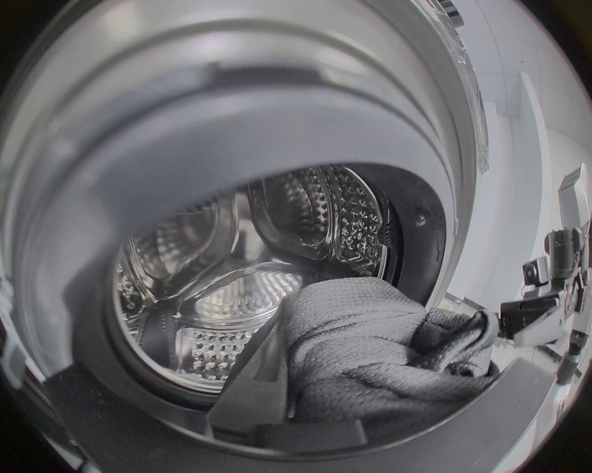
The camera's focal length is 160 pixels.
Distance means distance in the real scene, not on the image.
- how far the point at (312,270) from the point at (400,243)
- About 315 millimetres.
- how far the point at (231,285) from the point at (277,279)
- About 117 millimetres.
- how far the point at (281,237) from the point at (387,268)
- About 233 millimetres.
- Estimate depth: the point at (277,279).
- I'd say 411 millimetres.
